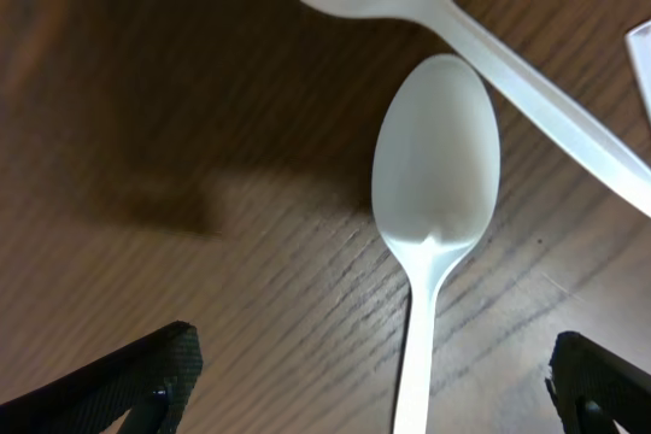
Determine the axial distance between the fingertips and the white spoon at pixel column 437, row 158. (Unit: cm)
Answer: 3.9 cm
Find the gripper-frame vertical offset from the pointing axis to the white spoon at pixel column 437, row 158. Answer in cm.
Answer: up by 3.9 cm
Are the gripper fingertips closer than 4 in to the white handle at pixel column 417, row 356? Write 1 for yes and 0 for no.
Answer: 1
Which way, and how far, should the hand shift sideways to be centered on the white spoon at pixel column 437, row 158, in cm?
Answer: right by 1.9 cm
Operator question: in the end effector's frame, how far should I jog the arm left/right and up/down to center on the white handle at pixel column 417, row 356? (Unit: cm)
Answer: right by 1.6 cm, then down by 3.1 cm
